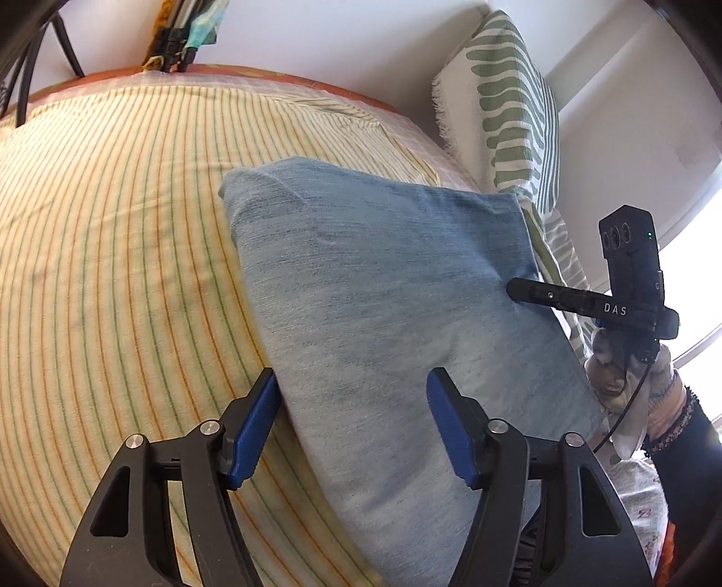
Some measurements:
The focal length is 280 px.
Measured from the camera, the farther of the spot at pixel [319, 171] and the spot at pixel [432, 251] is the spot at pixel [432, 251].
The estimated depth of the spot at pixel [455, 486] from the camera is four inches.
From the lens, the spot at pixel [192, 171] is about six inches away.
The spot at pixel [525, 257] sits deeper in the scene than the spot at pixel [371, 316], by three inches.
